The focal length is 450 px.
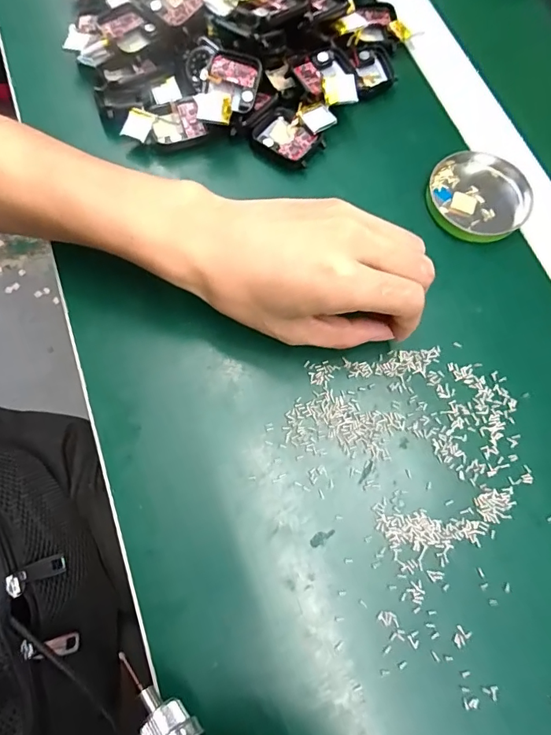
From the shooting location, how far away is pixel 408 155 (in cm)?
32.9

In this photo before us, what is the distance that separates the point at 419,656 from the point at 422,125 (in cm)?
34.0

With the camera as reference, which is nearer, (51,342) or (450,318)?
(450,318)

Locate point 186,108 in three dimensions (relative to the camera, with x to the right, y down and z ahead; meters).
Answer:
(-0.063, -0.180, 0.319)

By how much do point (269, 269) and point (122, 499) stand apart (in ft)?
0.471

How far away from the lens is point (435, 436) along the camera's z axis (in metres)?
0.262

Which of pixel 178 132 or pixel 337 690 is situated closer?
pixel 337 690

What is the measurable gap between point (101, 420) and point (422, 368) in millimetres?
190

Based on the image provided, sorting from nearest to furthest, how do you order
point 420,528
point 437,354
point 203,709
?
point 203,709
point 420,528
point 437,354

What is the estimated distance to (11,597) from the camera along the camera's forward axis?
25.5cm

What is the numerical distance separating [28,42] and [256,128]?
20.3 centimetres

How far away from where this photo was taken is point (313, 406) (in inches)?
10.33

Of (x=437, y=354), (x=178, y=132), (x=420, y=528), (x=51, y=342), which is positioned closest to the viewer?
(x=420, y=528)

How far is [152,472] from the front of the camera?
0.802 ft

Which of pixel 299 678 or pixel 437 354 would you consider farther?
pixel 437 354

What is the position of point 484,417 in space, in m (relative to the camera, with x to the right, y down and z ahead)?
(0.118, 0.029, 0.268)

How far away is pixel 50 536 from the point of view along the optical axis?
29.2 cm

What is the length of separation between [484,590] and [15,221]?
1.042 ft

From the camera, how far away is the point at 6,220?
0.245 meters

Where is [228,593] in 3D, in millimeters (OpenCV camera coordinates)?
(-25, 116, 229)

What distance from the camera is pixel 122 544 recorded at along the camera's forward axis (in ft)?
0.758

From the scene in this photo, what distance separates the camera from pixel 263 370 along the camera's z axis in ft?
0.881

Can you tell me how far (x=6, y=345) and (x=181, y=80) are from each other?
0.859 meters
